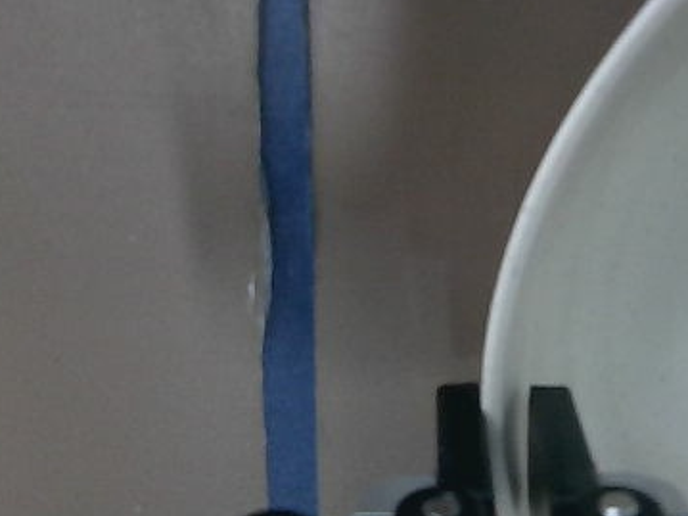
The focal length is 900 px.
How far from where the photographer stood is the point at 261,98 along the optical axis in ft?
0.49

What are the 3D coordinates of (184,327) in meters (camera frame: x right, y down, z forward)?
(-0.029, 0.013, 0.171)

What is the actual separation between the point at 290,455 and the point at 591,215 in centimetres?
7.8

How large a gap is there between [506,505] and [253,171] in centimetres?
7.0

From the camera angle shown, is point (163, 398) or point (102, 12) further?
point (163, 398)

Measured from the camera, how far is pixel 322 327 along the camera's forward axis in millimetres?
170

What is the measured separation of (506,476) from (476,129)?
0.06 meters

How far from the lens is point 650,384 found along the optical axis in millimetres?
168

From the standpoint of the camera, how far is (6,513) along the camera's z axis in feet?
0.63

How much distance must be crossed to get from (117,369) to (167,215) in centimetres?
3.4

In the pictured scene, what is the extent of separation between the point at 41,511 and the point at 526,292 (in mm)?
111

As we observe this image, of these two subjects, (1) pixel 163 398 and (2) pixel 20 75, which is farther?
(1) pixel 163 398

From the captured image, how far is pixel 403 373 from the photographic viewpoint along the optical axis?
175mm

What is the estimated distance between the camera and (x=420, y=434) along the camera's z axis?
18.2cm

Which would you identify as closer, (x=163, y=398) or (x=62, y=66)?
(x=62, y=66)

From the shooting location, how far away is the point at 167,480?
18.8 cm

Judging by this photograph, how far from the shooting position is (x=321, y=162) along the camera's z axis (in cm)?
15.5

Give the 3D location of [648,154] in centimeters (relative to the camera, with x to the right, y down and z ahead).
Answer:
(5.1, -1.7, 14.7)

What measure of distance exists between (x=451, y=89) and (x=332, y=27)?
0.02 metres

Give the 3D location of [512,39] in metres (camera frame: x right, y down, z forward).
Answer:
(0.028, -0.036, 0.144)

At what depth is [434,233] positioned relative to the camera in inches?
6.32
